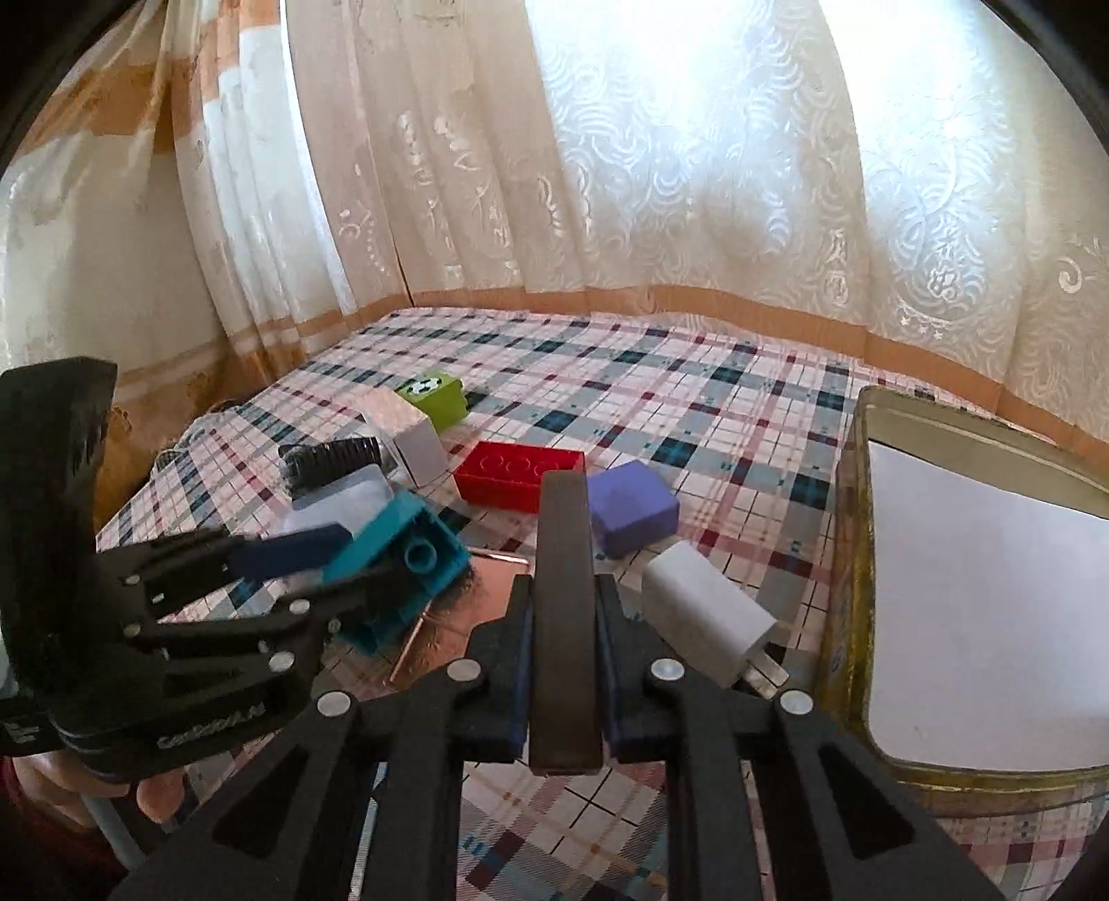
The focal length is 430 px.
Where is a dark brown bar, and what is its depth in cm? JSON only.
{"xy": [563, 743], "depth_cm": 7.8}
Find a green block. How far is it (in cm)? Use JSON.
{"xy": [437, 392], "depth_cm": 28.5}
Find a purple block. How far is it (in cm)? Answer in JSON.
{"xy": [633, 508], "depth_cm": 18.9}
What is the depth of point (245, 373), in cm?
95.4
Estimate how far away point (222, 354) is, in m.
0.890
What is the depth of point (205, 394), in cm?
85.8
